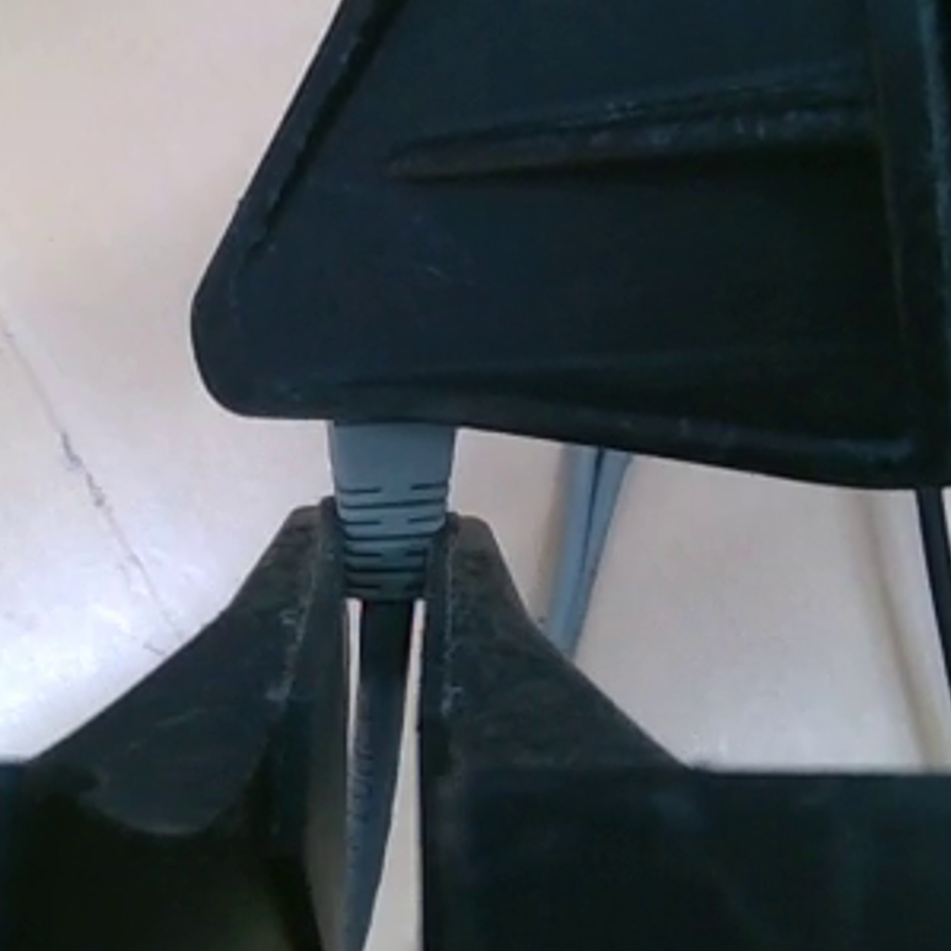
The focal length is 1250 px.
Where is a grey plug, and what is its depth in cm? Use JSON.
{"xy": [386, 481], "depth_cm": 13.6}
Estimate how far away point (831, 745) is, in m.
0.29
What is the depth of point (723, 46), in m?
0.09
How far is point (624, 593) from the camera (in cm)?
29.5
